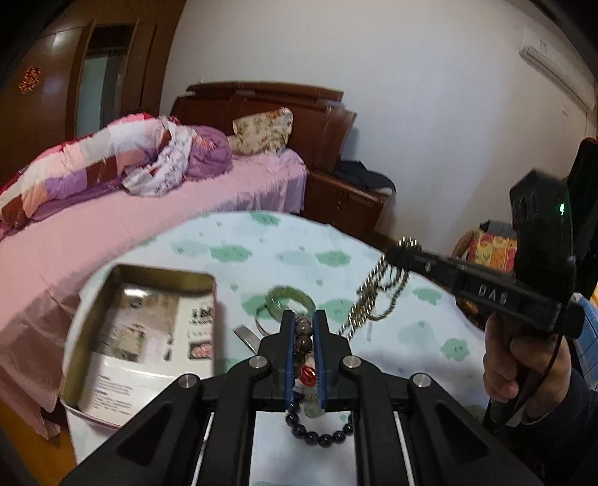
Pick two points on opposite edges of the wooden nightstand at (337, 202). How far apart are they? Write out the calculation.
Real size ≈ 51.2 cm
Opposite edges: (305, 190), (378, 219)
Size in the image = √((378 − 305)² + (219 − 190)²) = 79 px
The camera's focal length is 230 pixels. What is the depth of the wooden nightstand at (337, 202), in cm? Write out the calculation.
Distance = focal length × real size ÷ size in the image = 230 × 51.2 ÷ 79 = 149.1 cm
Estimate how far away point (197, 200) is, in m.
0.838
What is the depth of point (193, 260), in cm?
33.6
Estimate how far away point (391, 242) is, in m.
1.750
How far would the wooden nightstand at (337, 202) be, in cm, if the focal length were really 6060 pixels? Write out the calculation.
Distance = focal length × real size ÷ size in the image = 6060 × 51.2 ÷ 79 = 3927.5 cm
